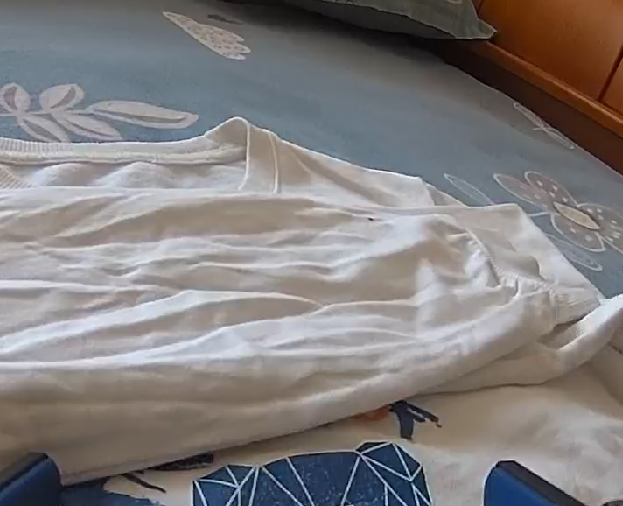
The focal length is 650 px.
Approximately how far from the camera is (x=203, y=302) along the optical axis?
203 mm

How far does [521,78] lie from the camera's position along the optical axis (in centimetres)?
90.5

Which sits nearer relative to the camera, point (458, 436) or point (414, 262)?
point (458, 436)

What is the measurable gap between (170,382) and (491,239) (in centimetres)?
21.7

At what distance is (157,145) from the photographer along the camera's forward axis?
31.6 cm

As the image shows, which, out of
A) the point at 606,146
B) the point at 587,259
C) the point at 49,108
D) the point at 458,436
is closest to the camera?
the point at 458,436

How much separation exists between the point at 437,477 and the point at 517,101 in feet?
2.746

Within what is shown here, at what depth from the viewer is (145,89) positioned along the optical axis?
1.273ft

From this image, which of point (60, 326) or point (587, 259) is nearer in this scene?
point (60, 326)

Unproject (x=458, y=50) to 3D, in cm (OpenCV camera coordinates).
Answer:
(23.3, -32.1, 97.9)

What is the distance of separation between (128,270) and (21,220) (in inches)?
1.67

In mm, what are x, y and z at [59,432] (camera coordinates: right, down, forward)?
(-58, 41, 139)

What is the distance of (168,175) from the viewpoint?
0.956 ft

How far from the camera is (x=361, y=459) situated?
17.8cm

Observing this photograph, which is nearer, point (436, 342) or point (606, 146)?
point (436, 342)

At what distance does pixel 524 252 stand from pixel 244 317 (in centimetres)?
20.7

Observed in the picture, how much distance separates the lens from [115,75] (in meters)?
0.391

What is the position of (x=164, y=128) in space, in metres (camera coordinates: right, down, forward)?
(-0.079, -0.069, 0.345)

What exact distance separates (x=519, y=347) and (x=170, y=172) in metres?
0.171

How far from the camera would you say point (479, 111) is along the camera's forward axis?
724mm

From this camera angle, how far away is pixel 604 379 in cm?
26.9

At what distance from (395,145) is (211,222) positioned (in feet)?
0.844

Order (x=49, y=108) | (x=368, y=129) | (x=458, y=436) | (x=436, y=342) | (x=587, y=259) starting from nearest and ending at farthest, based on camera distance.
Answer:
(x=458, y=436) < (x=436, y=342) < (x=49, y=108) < (x=587, y=259) < (x=368, y=129)
